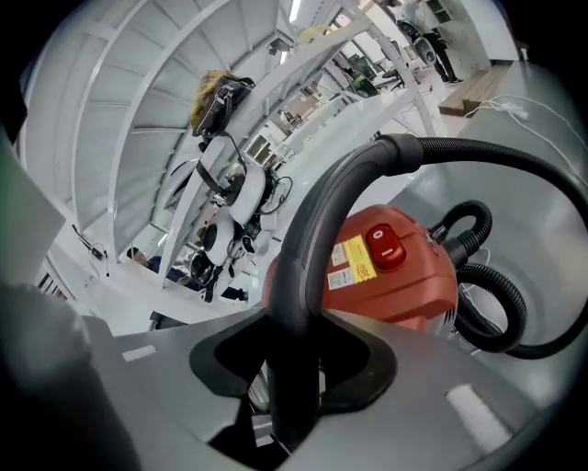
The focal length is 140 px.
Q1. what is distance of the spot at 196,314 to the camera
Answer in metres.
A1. 0.996

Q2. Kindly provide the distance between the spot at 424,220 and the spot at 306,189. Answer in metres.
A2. 0.507

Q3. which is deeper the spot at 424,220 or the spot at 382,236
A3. spot at 424,220

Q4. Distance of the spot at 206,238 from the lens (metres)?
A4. 0.804

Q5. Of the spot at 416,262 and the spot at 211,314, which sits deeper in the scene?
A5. spot at 211,314

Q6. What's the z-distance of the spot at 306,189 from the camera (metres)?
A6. 0.555

